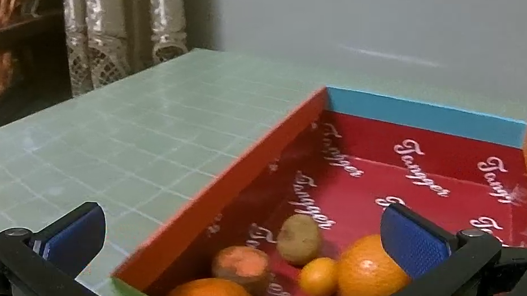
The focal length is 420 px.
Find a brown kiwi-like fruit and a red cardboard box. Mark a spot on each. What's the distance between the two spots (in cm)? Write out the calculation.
Brown kiwi-like fruit: pixel (300, 239), depth ≈ 20.8 cm
Red cardboard box: pixel (228, 184), depth ≈ 20.8 cm
Gap across the image ≈ 4.7 cm
Depth gap = 20.8 - 20.8 = 0.0 cm
Distance = sqrt(gap across the image^2 + depth gap^2) = sqrt(4.7^2 + 0.0^2) = 4.7 cm
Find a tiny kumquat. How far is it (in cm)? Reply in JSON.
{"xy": [318, 278], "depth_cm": 18.5}
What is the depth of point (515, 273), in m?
0.078
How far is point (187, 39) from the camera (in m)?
0.736
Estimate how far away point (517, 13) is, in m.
0.420
